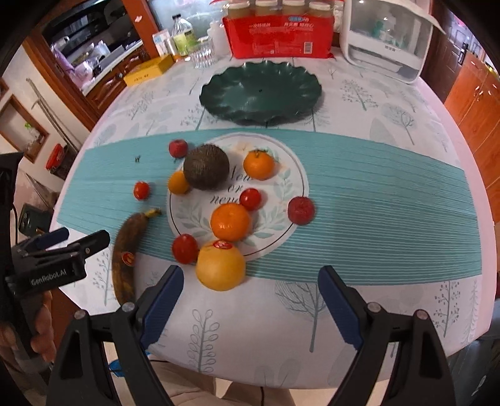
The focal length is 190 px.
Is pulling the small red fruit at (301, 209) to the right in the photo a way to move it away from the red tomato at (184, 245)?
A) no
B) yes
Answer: B) yes
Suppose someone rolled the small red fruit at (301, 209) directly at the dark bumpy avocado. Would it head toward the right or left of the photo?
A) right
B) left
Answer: B) left
